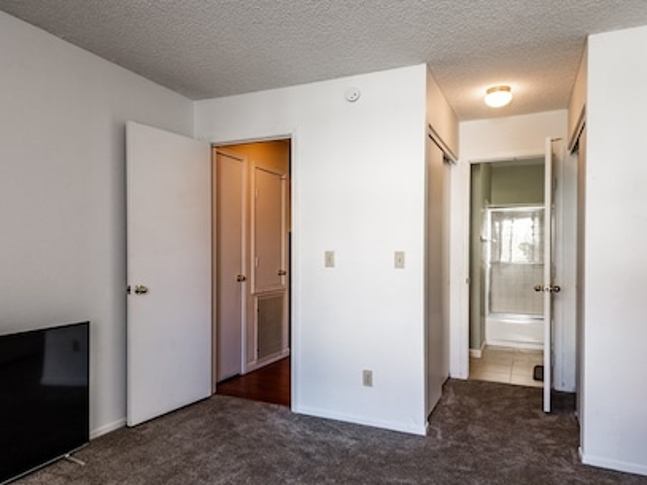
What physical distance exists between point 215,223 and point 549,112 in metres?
3.12

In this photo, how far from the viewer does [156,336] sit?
10.3 feet

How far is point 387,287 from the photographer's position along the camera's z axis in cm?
314

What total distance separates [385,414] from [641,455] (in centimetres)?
146

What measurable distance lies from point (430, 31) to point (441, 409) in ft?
8.71

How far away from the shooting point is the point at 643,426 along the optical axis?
250 centimetres

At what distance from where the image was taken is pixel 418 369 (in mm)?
3025

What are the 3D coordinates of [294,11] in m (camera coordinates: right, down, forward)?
(-0.16, -1.19, 2.42)

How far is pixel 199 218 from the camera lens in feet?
11.7

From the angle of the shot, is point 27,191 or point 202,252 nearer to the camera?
point 27,191

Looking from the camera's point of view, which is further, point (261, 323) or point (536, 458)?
point (261, 323)

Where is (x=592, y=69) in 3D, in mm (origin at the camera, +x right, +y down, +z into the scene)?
(1526, -978, 2714)

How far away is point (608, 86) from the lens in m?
2.67

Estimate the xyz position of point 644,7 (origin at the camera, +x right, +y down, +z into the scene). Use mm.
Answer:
(1599, -1166, 2411)

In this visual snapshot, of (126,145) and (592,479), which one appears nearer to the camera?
(592,479)

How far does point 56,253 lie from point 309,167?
180 centimetres

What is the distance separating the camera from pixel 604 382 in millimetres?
2592

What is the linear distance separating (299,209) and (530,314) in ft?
14.9

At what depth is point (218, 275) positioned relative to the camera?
4037 mm

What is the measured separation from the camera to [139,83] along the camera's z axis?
3.27 metres

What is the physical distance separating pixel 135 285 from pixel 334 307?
4.63 ft

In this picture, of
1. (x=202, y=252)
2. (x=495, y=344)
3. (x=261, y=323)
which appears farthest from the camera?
(x=495, y=344)

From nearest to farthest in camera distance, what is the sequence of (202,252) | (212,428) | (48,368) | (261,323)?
(48,368) → (212,428) → (202,252) → (261,323)
